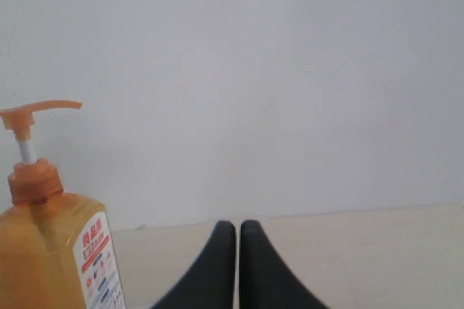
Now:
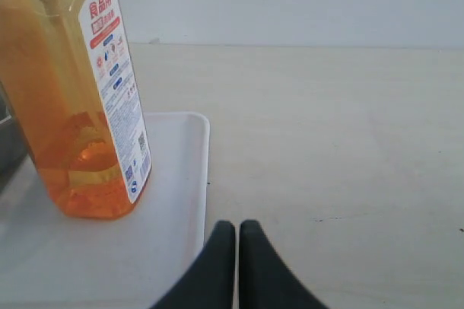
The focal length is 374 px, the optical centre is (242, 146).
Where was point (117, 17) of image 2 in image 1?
[106, 236]
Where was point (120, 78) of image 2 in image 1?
[107, 290]
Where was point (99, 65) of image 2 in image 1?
[88, 285]
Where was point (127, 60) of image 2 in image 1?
[114, 270]
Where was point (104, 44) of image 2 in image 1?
[94, 264]
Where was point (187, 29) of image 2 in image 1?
[171, 213]
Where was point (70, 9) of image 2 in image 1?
[67, 244]
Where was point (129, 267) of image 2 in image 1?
out of view
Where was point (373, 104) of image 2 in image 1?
[350, 270]
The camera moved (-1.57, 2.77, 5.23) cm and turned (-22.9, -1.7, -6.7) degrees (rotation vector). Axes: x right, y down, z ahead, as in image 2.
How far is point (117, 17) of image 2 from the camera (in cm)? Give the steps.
Same point in image 1: (106, 236)
Lens distortion: small
Without the rotation = (106, 236) rotated by (22.9, 1.7, 6.7) degrees = (119, 69)
Shift in y = 69 - 17 = 52 px
Pixels from centre = 69 - 146 = -77 px
Depth = (focal length * move down - pixels from centre * move ahead) / shift = (374 * 2.77 - (-77) * 5.23) / 52 = (1035.98 - (-402.71)) / 52 = 1438.69 / 52 = 27.7 cm
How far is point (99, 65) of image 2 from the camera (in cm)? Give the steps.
Same point in image 1: (88, 285)
Lens distortion: small
Without the rotation = (88, 285) rotated by (22.9, 1.7, 6.7) degrees = (103, 112)
Shift in y = 112 - 65 = 47 px
Pixels from centre = 112 - 146 = -34 px
Depth = (focal length * move down - pixels from centre * move ahead) / shift = (374 * 2.77 - (-34) * 5.23) / 47 = (1035.98 - (-177.82)) / 47 = 1213.8 / 47 = 25.8 cm
